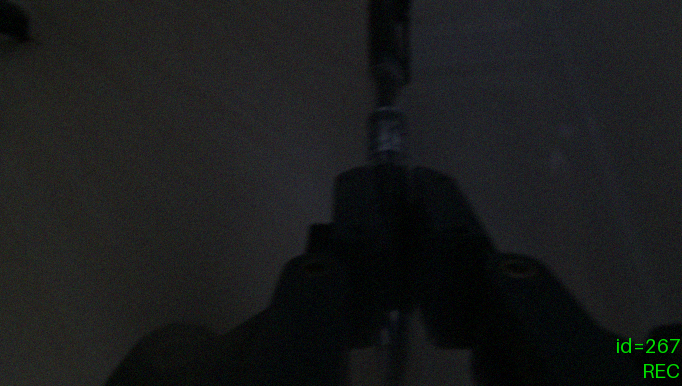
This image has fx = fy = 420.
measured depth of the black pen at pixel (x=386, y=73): 12.3 cm
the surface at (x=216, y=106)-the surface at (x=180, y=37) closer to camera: the surface at (x=216, y=106)
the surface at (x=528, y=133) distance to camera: 19.0 cm
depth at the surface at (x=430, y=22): 23.8 cm
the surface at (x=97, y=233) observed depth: 20.2 cm
